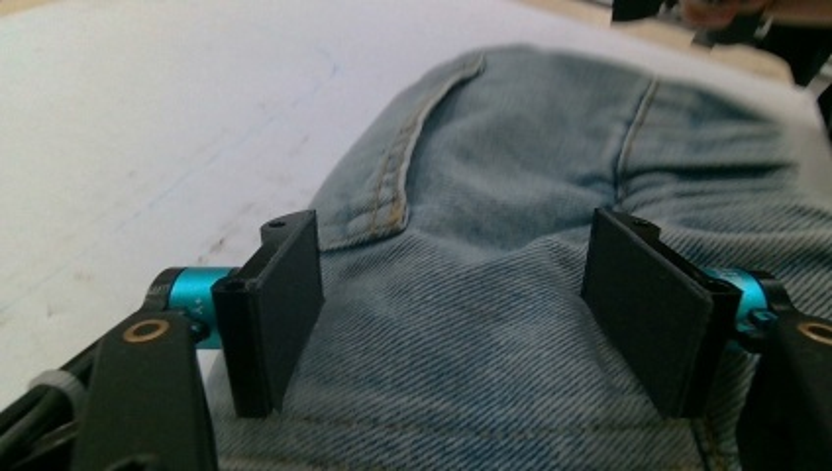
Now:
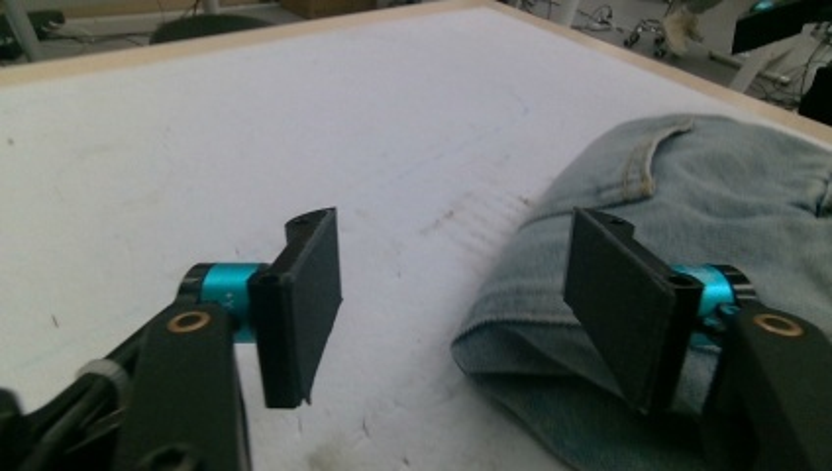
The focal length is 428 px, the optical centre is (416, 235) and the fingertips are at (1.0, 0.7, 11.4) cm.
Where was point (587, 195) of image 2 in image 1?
[335, 222]
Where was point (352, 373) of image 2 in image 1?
out of view
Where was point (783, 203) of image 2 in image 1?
[576, 183]
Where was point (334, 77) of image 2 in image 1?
[66, 66]
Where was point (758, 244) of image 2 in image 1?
[530, 281]
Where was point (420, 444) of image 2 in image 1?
out of view
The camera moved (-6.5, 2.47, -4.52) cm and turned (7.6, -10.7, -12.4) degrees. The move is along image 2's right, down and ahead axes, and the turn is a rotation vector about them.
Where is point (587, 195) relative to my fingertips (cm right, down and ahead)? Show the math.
Same point in image 1: (335, 222)
Lens distortion: small
Corrected for the turn = (335, 222) rotated by (-7.6, 10.7, 12.4) degrees = (414, 270)
Disparity in x = 414 − 587 = -173 px
Pixels from centre = 414 − 416 = -2 px
Depth = (focal length × move right − pixels from centre × move ahead) / disparity = (428 × (-6.5) − (-2) × (-4.52)) / (-173) = (-2782 − 9.04) / (-173) = -2791.04 / (-173) = 16.1 cm
Right of the camera = (x − centre x) × depth / focal length = (587 − 416) × 16.1 / 428 = 6.4 cm
Down from the camera = (y − centre y) × depth / focal length = (195 − 235) × 16.1 / 428 = -1.5 cm
Offset = (right, down, depth) − fingertips = (6.4, -1.5, 16.1) − (1.0, 0.7, 11.4) = (5.4, -2.2, 4.7) cm
If I closed now, would that point be between the fingertips? no
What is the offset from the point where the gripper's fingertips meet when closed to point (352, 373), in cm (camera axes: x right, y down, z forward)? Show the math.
Same point in image 1: out of view, so can't triangulate
Depth by eye ≈ 15.2 cm
Right of the camera = (x − centre x) × depth / focal length = (352 − 416) × 15.2 / 428 = -2.3 cm
Down from the camera = (y − centre y) × depth / focal length = (373 − 235) × 15.2 / 428 = 4.9 cm
Offset = (right, down, depth) − fingertips = (-2.3, 4.9, 15.2) − (1.0, 0.7, 11.4) = (-3.3, 4.2, 3.8) cm
If I closed now, would that point be between the fingertips? no
